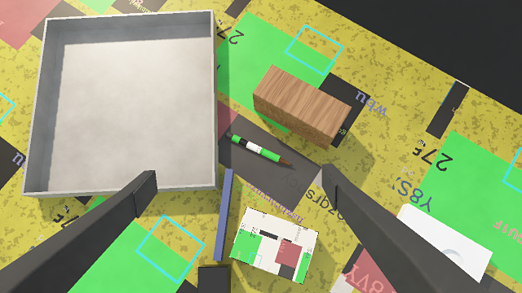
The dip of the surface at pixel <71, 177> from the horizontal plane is 0 deg.
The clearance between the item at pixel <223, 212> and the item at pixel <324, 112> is 8.4 centimeters.
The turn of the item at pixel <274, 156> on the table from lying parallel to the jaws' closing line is 28 deg.
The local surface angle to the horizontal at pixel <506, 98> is 90 deg.
